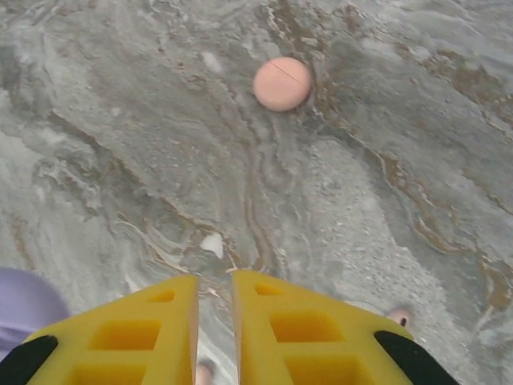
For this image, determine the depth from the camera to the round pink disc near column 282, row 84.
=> 34.2 cm
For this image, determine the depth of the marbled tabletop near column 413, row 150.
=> 30.6 cm
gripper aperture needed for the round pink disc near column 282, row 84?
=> 5.1 cm
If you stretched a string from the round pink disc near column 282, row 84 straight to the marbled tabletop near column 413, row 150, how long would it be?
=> 11.5 cm
